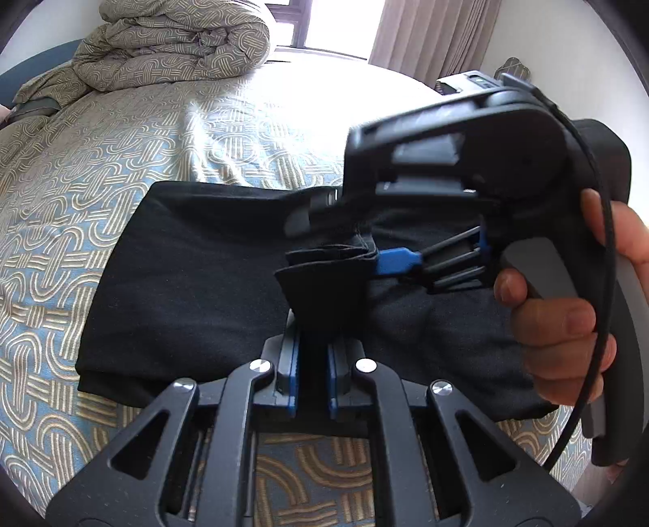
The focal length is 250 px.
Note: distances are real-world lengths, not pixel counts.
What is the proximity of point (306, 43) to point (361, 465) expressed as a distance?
2.38 meters

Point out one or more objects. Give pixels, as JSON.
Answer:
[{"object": "bedspread", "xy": [81, 170]}]

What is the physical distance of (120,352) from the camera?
108 millimetres

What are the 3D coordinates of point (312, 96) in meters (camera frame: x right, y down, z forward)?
(-0.005, -0.340, 0.446)

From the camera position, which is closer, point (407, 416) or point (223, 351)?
point (407, 416)

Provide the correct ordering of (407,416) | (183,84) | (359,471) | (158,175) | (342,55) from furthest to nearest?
(342,55), (183,84), (158,175), (359,471), (407,416)

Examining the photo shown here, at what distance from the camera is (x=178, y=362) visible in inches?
4.57

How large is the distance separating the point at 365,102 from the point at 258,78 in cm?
27.9

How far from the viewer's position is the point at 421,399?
2.64 inches

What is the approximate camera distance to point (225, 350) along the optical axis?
0.416 ft

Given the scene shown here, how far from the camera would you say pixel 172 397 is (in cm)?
6.0

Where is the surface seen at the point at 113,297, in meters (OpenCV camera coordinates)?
(-0.137, 0.026, 0.129)

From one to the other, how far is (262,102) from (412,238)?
0.36 m

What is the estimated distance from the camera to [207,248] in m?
0.18

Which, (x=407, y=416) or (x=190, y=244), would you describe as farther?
(x=190, y=244)

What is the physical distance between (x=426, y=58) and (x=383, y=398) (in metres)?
2.66

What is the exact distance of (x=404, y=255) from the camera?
14.4cm

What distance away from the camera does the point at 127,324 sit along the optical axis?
0.12 m
